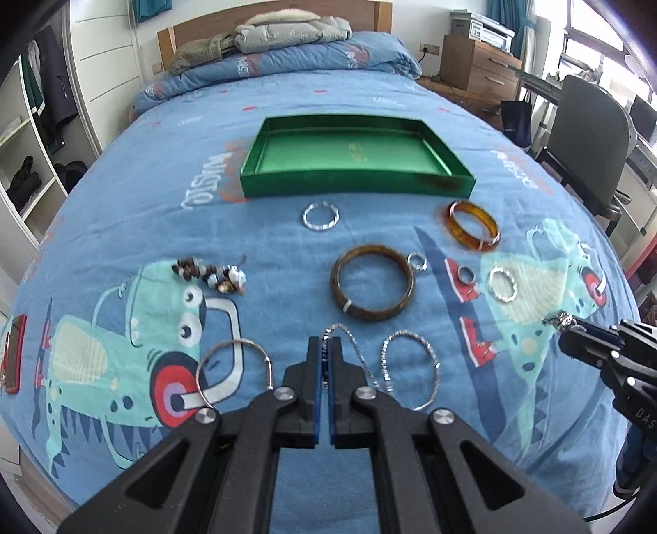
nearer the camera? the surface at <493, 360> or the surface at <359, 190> The surface at <493, 360> is in front.
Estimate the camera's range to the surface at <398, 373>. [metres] It's 0.180 meters away.
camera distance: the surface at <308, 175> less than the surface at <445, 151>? yes
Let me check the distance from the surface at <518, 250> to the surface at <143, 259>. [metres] 0.458 meters
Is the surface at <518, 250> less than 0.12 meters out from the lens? no
